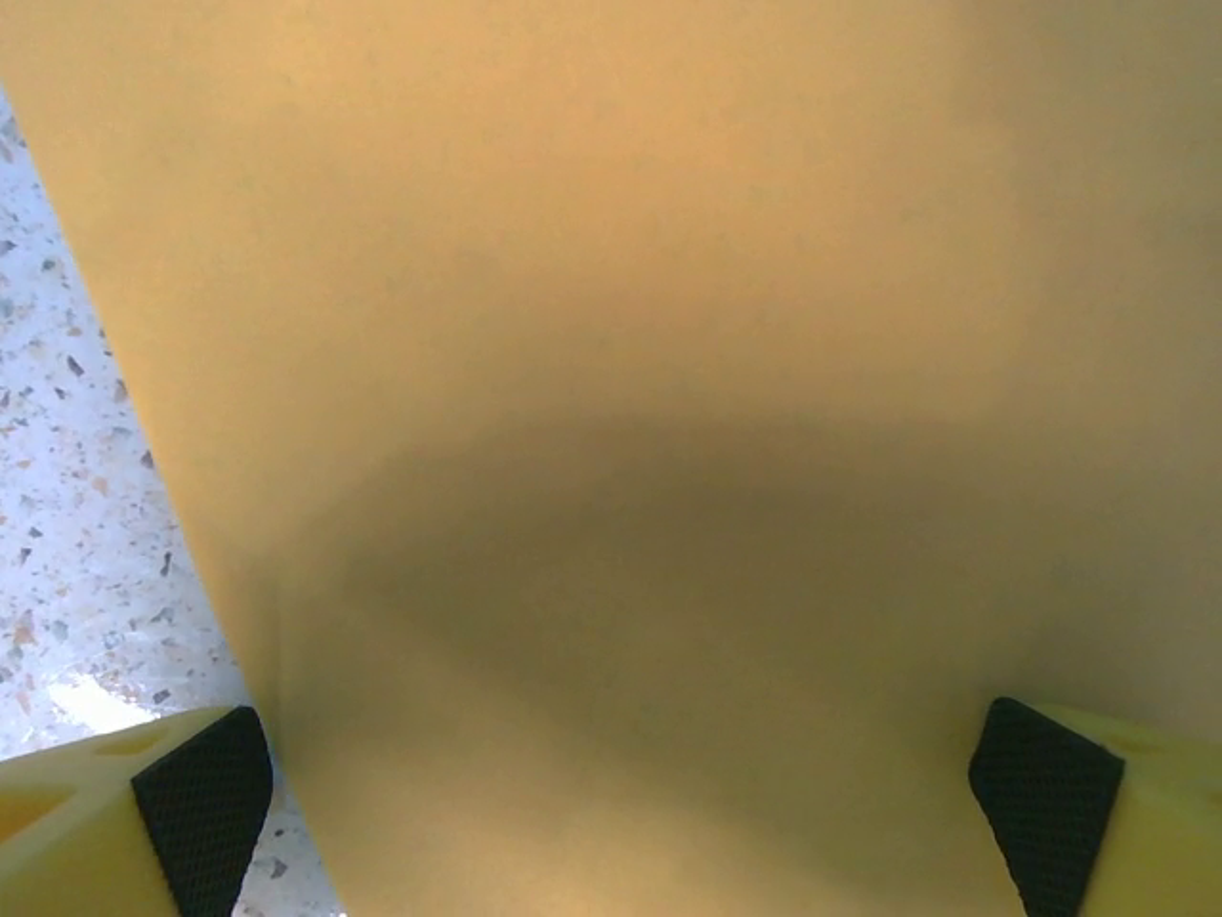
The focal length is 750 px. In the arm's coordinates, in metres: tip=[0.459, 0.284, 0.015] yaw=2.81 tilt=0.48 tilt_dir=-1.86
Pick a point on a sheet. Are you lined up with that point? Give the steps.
Sheet: pixel (631, 344)
Spot straight below the gripper: (625, 736)
Error right in the image ~ 0.001 m
Error up in the image ~ 0.049 m
Image right, in the arm's axes = (cos(yaw), sin(yaw)) = (cos(2.81), sin(2.81)) = (-0.946, 0.326)
Image up, in the arm's axes = (-sin(yaw), cos(yaw)) = (-0.326, -0.946)
Move = error right * image right + error up * image up = 0.001 * (-0.946, 0.326) + 0.049 * (-0.326, -0.946) = (-0.017, -0.046) m
Goal = tip + move = (0.459, 0.284) + (-0.017, -0.046) = (0.442, 0.238) m
Distance to move = sqrt((-0.017)**2 + (-0.046)**2) = 0.049 m
Lined up (within 0.02 m)? 0.049 >= 0.02, so no
